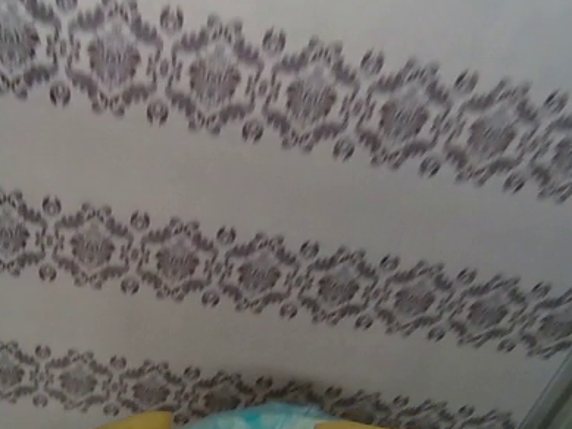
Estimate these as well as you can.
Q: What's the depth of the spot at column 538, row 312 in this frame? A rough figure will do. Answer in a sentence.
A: The camera is separated from the spot at column 538, row 312 by 46 cm.
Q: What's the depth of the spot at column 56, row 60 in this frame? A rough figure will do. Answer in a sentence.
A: The camera is separated from the spot at column 56, row 60 by 33 cm.
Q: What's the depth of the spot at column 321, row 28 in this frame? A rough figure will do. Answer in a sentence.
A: The camera is separated from the spot at column 321, row 28 by 34 cm.
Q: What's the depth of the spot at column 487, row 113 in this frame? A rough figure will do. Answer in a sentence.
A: The camera is separated from the spot at column 487, row 113 by 37 cm.
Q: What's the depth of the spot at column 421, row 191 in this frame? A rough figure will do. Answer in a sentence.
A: The camera is separated from the spot at column 421, row 191 by 40 cm.
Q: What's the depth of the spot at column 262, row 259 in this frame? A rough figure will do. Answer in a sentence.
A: The camera is separated from the spot at column 262, row 259 by 41 cm.
